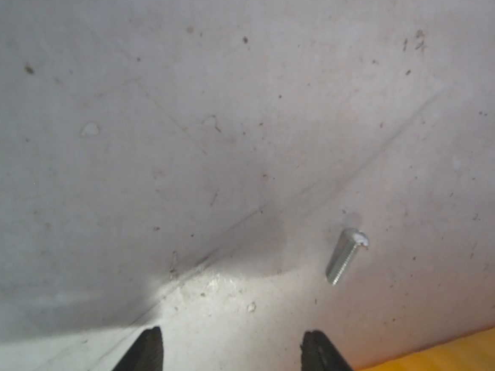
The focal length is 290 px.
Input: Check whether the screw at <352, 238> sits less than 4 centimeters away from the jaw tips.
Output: No.
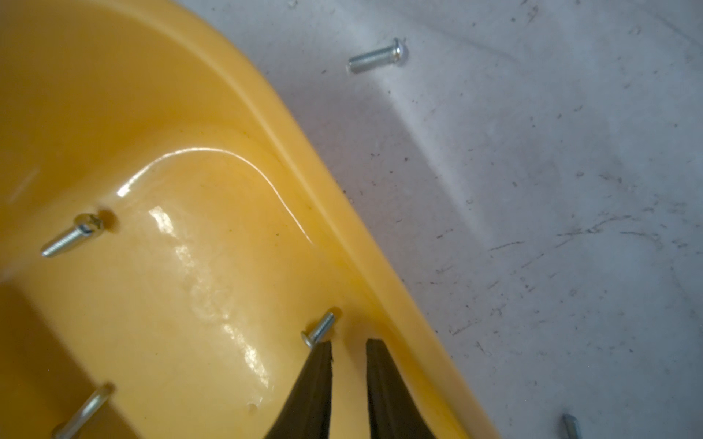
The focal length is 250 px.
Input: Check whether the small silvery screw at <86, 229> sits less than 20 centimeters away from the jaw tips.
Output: Yes.
